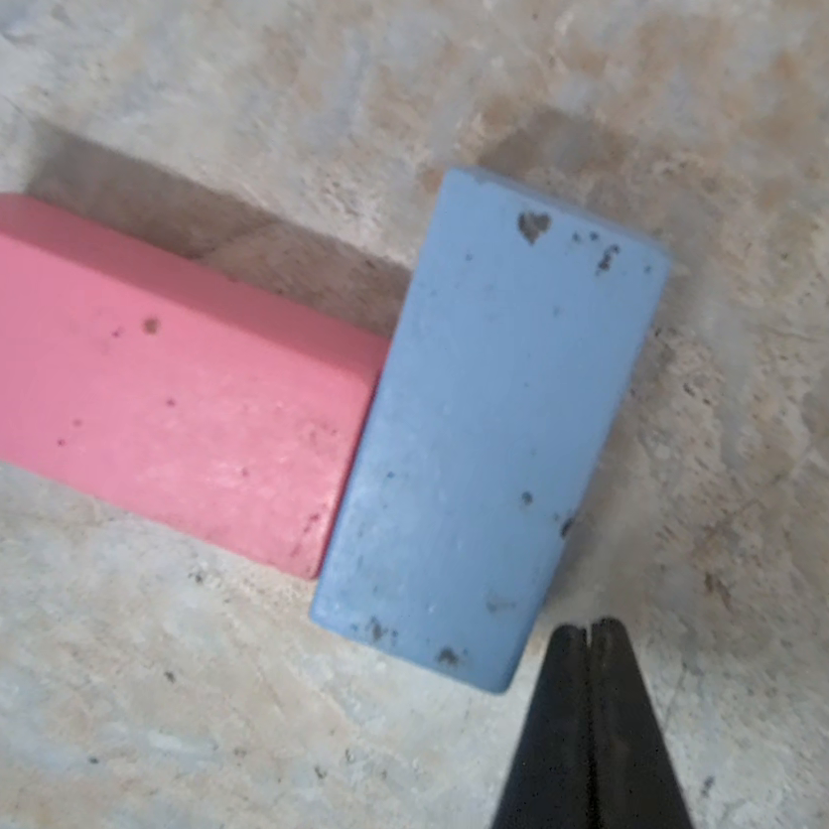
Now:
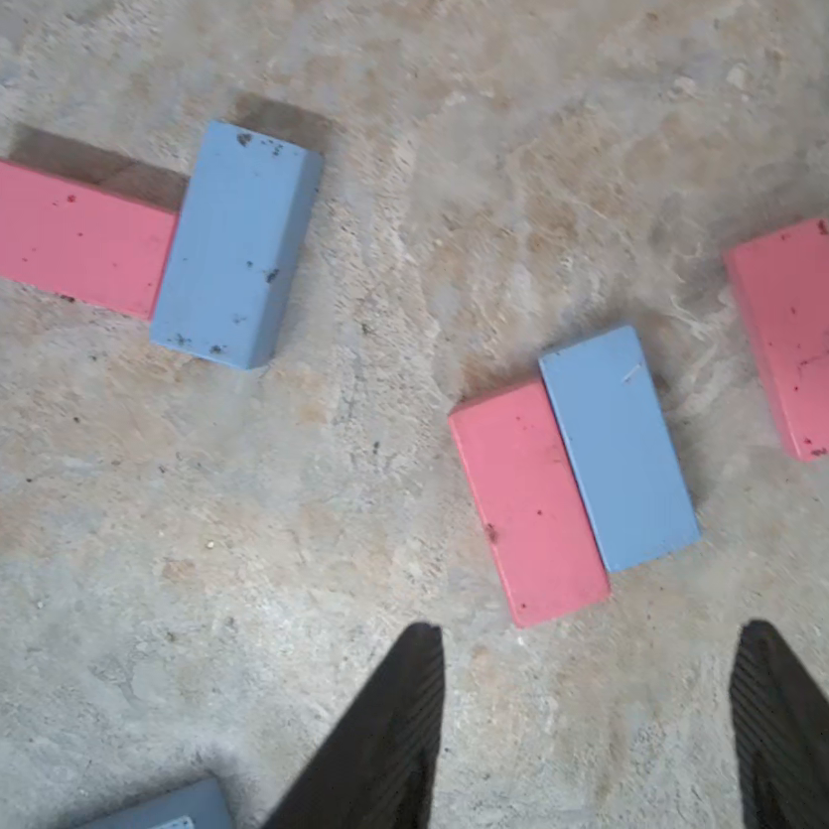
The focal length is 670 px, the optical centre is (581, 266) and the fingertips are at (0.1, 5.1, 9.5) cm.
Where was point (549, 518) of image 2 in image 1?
out of view
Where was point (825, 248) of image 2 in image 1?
out of view
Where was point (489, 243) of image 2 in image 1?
out of view
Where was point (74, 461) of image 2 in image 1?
[169, 740]
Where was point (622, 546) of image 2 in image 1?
out of view
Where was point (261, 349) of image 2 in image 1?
[528, 646]
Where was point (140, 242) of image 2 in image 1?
[295, 428]
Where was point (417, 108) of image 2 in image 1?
out of view
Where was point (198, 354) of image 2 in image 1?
[409, 656]
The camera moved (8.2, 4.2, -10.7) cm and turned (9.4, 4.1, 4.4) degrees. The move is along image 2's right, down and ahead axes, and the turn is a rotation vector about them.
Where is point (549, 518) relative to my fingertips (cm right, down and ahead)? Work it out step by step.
Match in image 1: out of view, so can't triangulate
Depth by eye ≈ 18.9 cm
Right of the camera ≈ -0.9 cm
Down from the camera ≈ 6.6 cm
Offset = (right, down, depth) − fingertips = (-0.9, 6.6, 18.9) − (0.1, 5.1, 9.5) = (-1.0, 1.5, 9.4) cm
Between the fingers? no
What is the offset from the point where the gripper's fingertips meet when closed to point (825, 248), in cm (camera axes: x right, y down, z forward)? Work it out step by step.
Match in image 1: out of view, so can't triangulate
Depth by eye ≈ 19.0 cm
Right of the camera = (x − centre x) × depth / focal length = (825 − 581) × 19.0 / 670 = 6.9 cm
Down from the camera = (y − centre y) × depth / focal length = (248 − 266) × 19.0 / 670 = -0.5 cm
Offset = (right, down, depth) − fingertips = (6.9, -0.5, 19.0) − (0.1, 5.1, 9.5) = (6.8, -5.6, 9.5) cm
Between the fingers? no
